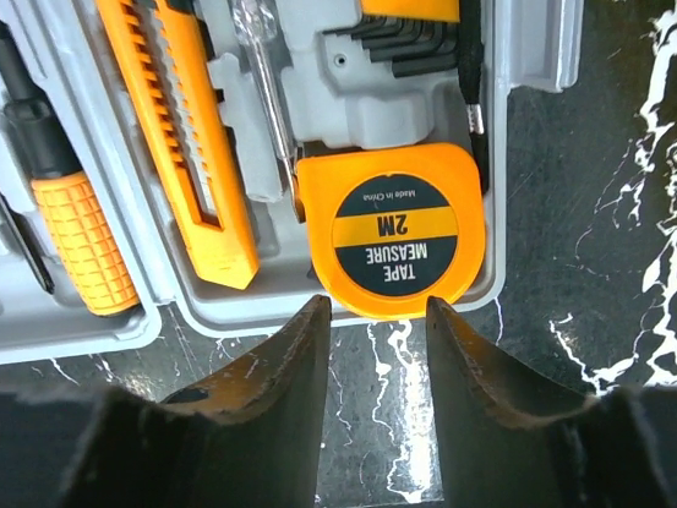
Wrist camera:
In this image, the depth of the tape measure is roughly 155 millimetres.
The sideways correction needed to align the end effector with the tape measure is 5 millimetres to the right.
